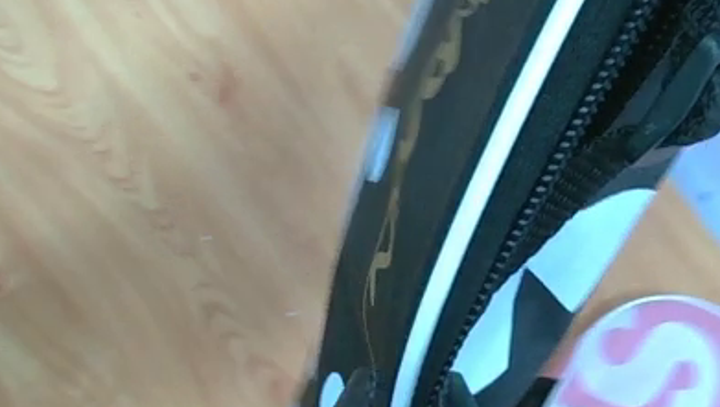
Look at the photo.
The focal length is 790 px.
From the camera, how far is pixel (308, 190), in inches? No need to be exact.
19 in
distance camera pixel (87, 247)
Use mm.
435 mm
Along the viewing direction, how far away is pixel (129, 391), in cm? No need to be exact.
41 cm
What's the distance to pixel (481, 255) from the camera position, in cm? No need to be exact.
12 cm
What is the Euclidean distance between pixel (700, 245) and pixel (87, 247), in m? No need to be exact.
0.41 m
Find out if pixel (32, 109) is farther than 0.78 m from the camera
Nope
